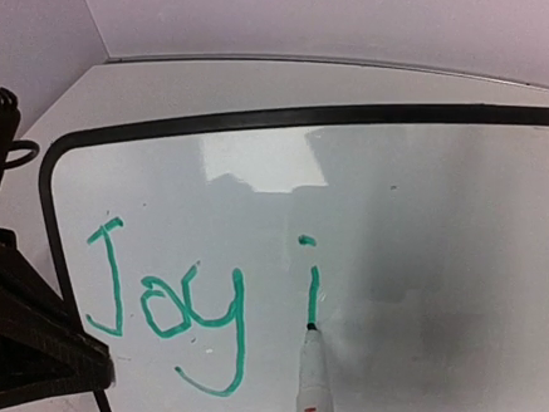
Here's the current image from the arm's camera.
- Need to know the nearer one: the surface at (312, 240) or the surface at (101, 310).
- the surface at (312, 240)
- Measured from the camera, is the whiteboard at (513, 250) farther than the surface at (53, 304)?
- no
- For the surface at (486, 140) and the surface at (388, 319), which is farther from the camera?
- the surface at (388, 319)
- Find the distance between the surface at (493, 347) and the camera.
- 0.130 metres
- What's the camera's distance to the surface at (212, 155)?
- 0.129 metres
